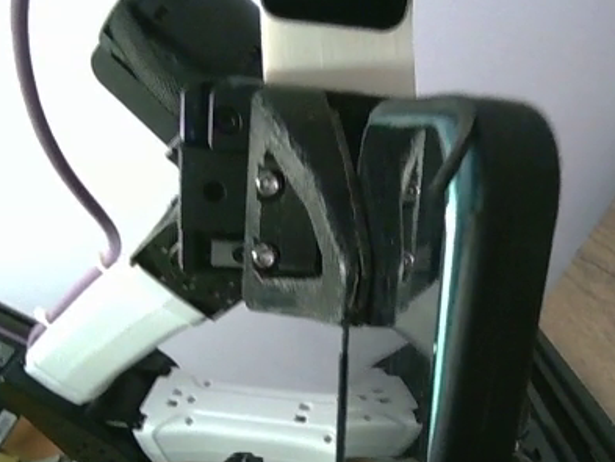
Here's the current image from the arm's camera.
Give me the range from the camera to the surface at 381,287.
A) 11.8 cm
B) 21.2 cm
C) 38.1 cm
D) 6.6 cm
A)
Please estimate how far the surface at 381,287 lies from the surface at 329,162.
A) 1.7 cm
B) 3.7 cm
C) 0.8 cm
B)
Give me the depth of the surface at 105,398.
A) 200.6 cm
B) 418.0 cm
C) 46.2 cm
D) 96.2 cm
C)
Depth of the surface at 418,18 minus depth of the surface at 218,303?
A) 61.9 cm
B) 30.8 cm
B)
